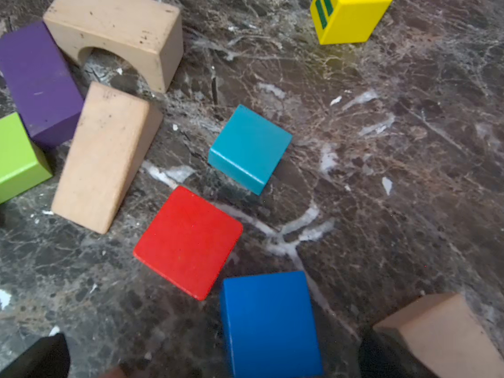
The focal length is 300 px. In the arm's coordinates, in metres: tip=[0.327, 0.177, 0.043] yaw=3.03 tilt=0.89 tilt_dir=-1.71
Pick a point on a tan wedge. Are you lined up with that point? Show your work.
Tan wedge: at (447, 346)
Where the gripper would land if lowered vertically: (206, 347)
Gap right in the image ≈ 0.086 m
Gap up in the image ≈ 0.003 m
Image right, in the arm's axes = (cos(yaw), sin(yaw)) = (cos(3.03), sin(3.03)) = (-0.994, 0.111)
Image up, in the arm's axes = (-sin(yaw), cos(yaw)) = (-0.111, -0.994)
Move = gap right × image right + gap up × image up = 0.086 × (-0.994, 0.111) + 0.003 × (-0.111, -0.994) = (-0.086, 0.007) m
Target = tip + move = (0.327, 0.177) + (-0.086, 0.007) = (0.241, 0.184) m
Length of the move = √((-0.086)² + 0.007²) = 0.086 m
Lined up (within 0.02 m)? 0.086 ≥ 0.02, so no
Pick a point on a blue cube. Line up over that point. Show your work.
Blue cube: at (268, 324)
Where the gripper would land if lowered vertically: (206, 347)
Gap right in the image ≈ 0.019 m
Gap up in the image ≈ 0.008 m
Image right, in the arm's axes = (cos(yaw), sin(yaw)) = (cos(3.03), sin(3.03)) = (-0.994, 0.111)
Image up, in the arm's axes = (-sin(yaw), cos(yaw)) = (-0.111, -0.994)
Move = gap right × image right + gap up × image up = 0.019 × (-0.994, 0.111) + 0.008 × (-0.111, -0.994) = (-0.020, -0.006) m
Target = tip + move = (0.327, 0.177) + (-0.020, -0.006) = (0.307, 0.171) m
Length of the move = √((-0.020)² + (-0.006)²) = 0.021 m
Lined up to begin with (within 0.02 m)? 0.021 ≥ 0.02, so no
